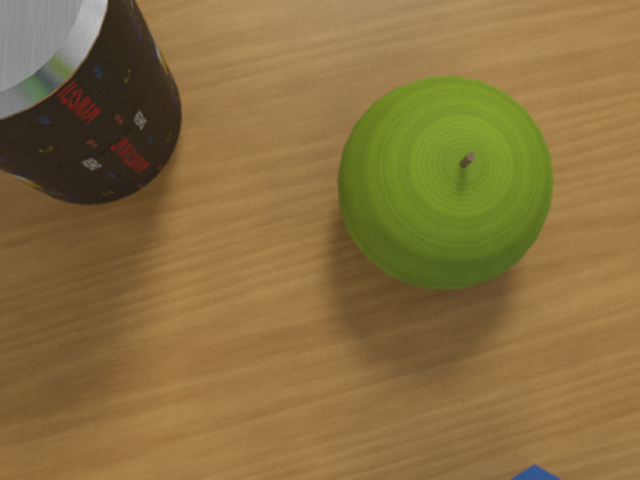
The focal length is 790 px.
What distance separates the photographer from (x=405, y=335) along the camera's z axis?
0.949ft

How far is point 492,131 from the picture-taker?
0.767 ft

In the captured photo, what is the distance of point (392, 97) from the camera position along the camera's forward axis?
24.9cm

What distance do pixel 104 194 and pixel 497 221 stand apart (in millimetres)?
132

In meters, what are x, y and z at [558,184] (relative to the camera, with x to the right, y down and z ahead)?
(0.089, -0.021, 0.297)

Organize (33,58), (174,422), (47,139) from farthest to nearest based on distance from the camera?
(174,422)
(47,139)
(33,58)

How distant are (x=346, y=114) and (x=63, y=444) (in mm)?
158

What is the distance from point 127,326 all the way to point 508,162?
14.6cm

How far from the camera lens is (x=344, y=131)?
0.30 m

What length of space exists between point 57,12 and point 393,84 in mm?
153

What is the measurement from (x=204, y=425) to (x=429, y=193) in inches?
4.75

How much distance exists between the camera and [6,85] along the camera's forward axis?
6.74 inches

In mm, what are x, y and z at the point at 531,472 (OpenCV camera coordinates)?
(74, 82, 278)

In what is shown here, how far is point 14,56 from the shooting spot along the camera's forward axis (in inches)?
6.77

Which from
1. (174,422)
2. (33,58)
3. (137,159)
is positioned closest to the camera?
(33,58)

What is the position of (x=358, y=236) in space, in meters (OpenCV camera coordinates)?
(0.012, -0.001, 0.253)

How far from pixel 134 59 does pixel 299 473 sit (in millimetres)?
156

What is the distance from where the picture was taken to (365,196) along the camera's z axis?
0.24 metres

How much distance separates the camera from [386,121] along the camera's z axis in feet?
0.79

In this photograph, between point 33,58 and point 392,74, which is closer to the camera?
point 33,58

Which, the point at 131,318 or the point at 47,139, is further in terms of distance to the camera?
the point at 131,318

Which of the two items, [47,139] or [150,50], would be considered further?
[150,50]

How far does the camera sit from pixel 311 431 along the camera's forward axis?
28.5 centimetres
